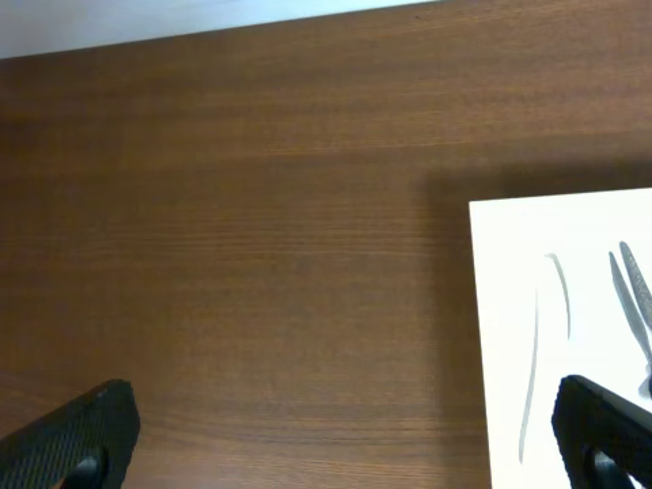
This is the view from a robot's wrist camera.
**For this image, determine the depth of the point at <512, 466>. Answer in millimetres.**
That's 308 mm.

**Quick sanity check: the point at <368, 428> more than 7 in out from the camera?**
Yes

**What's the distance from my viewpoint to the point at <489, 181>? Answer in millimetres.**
Approximately 387 mm.

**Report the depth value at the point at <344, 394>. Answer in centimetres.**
Approximately 38.8 cm.

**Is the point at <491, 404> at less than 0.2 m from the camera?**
No

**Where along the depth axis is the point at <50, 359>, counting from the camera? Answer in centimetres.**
Its depth is about 46.6 cm.

